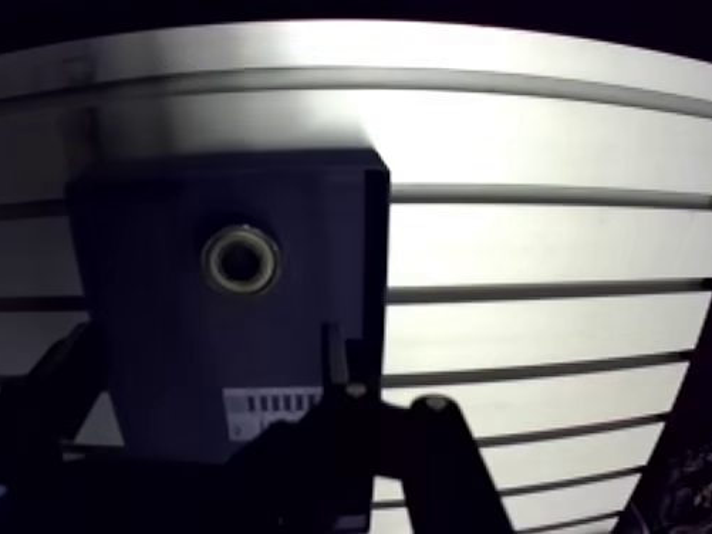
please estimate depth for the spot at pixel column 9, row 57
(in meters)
0.187 meters

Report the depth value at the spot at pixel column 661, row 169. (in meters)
0.239 meters

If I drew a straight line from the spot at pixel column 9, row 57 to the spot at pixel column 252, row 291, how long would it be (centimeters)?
15.1 centimeters

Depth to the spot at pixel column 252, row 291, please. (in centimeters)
22.7 centimeters

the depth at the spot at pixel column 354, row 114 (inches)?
8.6 inches

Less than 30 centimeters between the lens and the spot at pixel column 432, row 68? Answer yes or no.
yes

